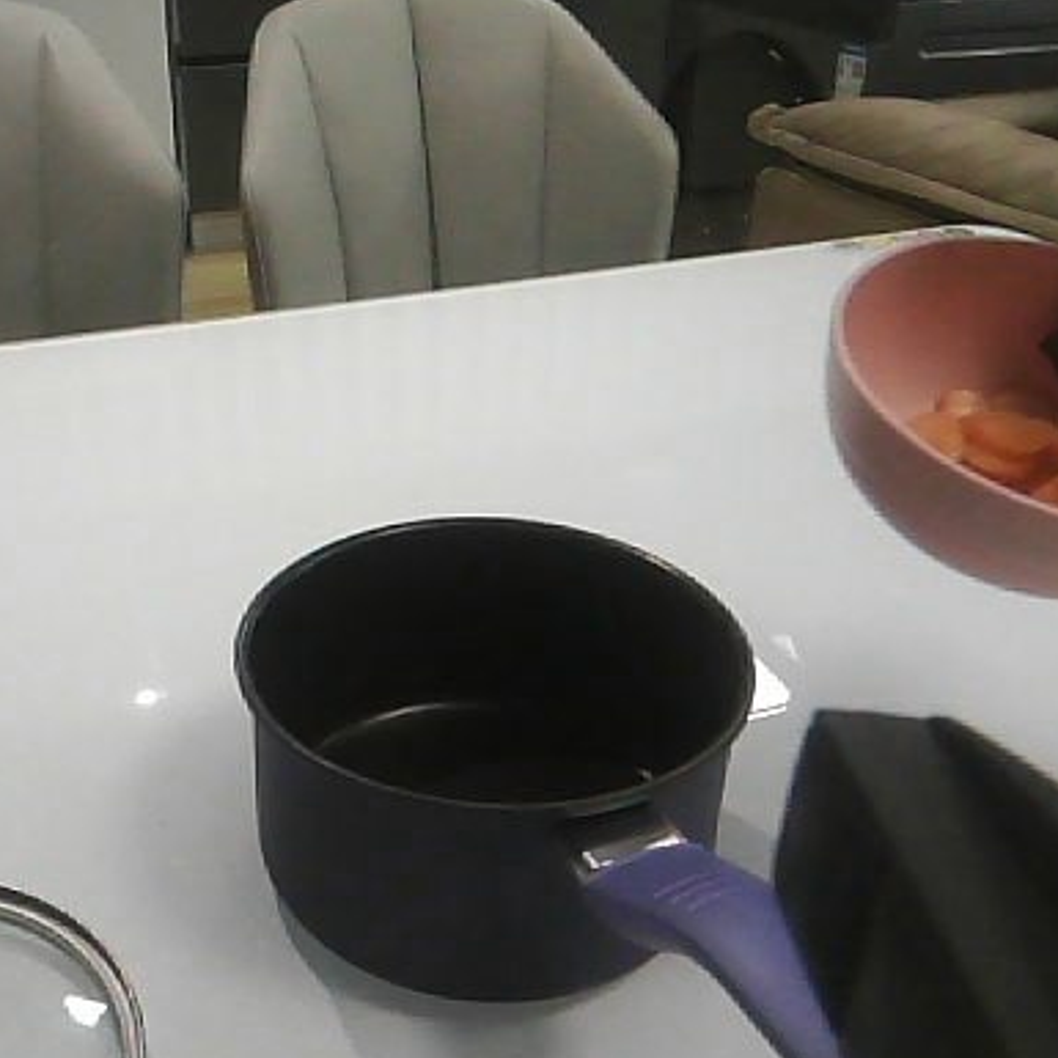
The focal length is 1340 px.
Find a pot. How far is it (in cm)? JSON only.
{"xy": [498, 707], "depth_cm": 54.2}
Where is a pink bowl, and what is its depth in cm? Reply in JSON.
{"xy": [946, 311], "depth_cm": 43.0}
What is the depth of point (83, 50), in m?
1.349
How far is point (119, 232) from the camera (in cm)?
132.2
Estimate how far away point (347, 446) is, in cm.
78.3
